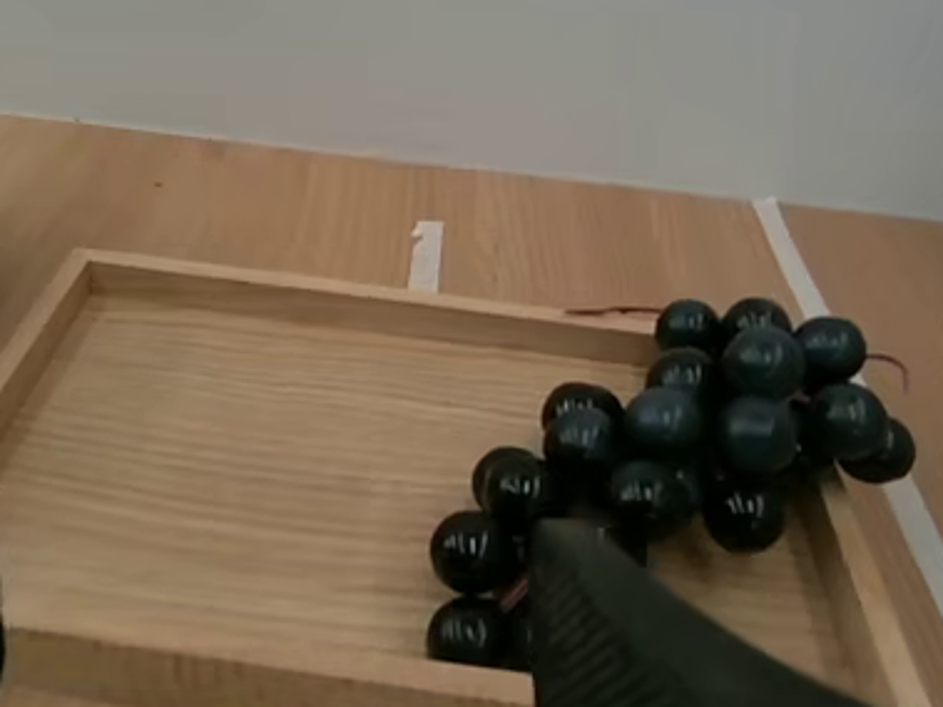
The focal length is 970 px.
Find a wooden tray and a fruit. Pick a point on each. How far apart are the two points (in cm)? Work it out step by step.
Wooden tray: at (210, 461), depth ≈ 29.7 cm
Fruit: at (471, 548), depth ≈ 23.9 cm
Gap across the image ≈ 7.5 cm
Depth gap = 29.7 - 23.9 = 5.8 cm
Distance = √(gap across the image² + depth gap²) = √(7.5² + 5.8²) = 9.5 cm
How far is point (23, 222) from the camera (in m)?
0.417
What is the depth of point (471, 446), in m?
0.310
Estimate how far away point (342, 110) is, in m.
0.481
